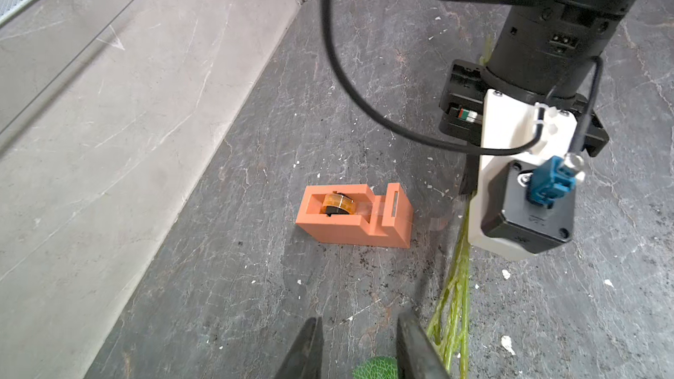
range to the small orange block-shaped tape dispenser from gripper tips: 8.3 inches
